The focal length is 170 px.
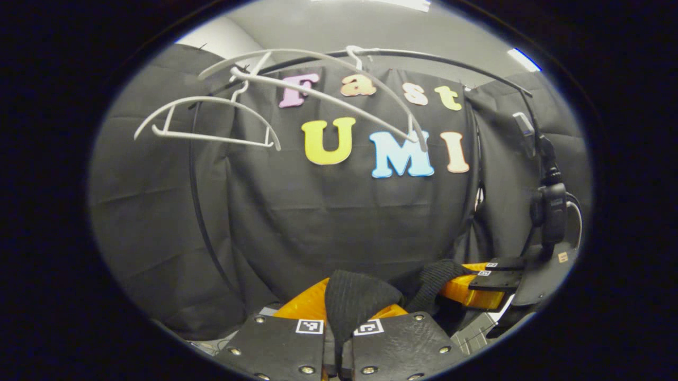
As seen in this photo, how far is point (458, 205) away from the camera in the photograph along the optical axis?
37.1 cm

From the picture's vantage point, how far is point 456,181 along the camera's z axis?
37.2 centimetres

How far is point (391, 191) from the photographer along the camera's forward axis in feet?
1.302

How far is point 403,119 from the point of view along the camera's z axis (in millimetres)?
373

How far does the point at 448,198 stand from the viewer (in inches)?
14.72

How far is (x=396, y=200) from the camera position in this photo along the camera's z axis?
400 millimetres

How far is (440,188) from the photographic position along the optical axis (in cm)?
37.6

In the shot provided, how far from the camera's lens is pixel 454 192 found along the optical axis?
0.372 metres
